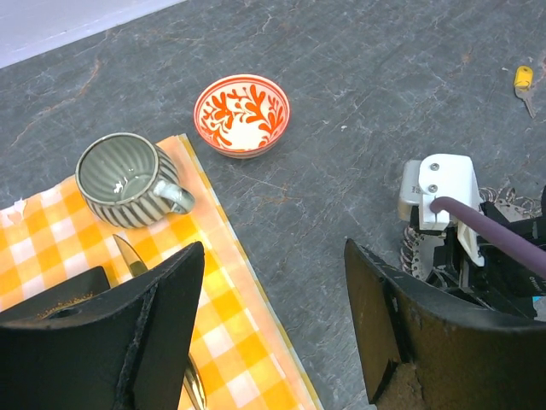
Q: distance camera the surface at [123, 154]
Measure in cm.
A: 38.2
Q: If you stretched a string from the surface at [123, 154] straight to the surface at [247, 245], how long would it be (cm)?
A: 17.7
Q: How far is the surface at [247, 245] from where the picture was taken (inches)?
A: 15.4
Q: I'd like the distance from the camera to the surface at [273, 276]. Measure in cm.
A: 37.6
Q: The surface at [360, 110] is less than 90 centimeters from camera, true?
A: Yes.
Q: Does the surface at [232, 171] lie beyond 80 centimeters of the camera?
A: No.
